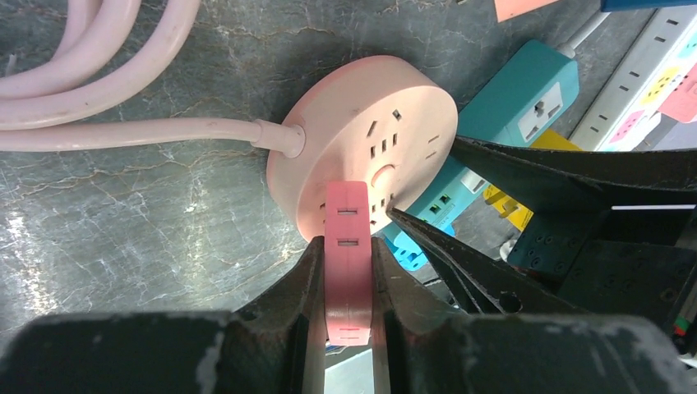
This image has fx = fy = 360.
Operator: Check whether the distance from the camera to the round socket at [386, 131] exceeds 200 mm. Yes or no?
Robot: no
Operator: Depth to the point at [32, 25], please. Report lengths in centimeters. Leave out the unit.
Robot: 9.9
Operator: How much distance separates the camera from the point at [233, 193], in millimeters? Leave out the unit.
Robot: 177
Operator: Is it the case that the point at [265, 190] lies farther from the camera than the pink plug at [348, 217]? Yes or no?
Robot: yes
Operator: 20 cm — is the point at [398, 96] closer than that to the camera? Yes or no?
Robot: yes
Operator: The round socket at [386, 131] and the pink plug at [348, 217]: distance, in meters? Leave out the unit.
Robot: 0.045
